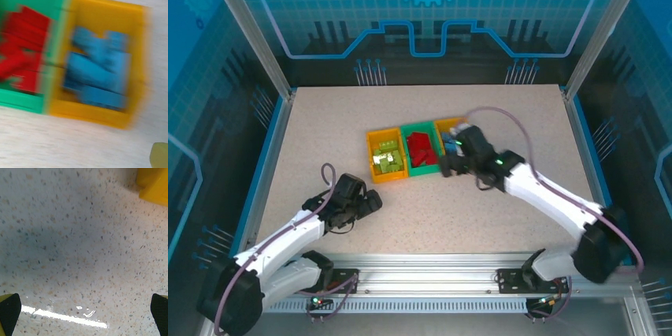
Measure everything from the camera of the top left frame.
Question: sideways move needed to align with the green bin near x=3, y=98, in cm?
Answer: Left: 8.6cm

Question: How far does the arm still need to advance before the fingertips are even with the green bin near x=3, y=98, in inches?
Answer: About 5.3in

